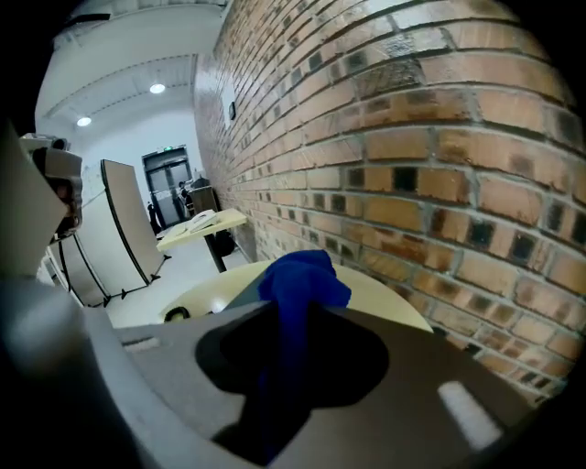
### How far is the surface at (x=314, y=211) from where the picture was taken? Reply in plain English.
The distance between the camera and the surface at (x=314, y=211) comes out to 409 millimeters.

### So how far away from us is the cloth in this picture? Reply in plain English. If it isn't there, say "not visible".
The picture puts the cloth at a depth of 104 millimeters.

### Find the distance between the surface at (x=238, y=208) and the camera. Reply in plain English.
Measured from the camera, the surface at (x=238, y=208) is 1235 millimeters away.

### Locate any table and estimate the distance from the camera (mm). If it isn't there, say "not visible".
(x=385, y=293), 253 millimeters

